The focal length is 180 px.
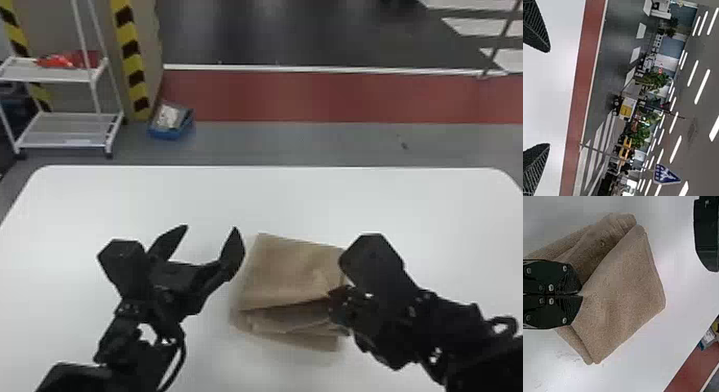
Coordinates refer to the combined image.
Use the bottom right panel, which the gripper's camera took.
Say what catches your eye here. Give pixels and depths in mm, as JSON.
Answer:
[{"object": "towel", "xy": [623, 298], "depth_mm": 308}]

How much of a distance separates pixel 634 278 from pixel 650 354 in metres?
0.221

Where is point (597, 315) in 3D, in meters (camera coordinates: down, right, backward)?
(0.034, -0.037, -0.285)

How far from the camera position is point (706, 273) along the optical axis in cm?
46.1

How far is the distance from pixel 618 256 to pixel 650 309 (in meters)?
0.129

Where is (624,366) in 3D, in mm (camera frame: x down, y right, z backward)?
(163, 9, -400)

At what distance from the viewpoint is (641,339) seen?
1.331ft

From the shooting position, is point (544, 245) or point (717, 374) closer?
point (544, 245)

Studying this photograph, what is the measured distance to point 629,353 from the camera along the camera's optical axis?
15.61 inches

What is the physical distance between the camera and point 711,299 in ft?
1.650

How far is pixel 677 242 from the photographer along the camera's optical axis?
1.251 ft

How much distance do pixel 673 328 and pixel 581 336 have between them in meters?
0.261

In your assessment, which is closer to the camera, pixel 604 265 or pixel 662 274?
pixel 604 265

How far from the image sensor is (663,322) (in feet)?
1.396

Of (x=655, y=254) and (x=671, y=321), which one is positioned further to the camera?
(x=671, y=321)

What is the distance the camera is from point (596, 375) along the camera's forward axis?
0.366 m

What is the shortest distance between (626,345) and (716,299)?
0.324m

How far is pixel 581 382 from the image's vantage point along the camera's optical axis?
353 millimetres
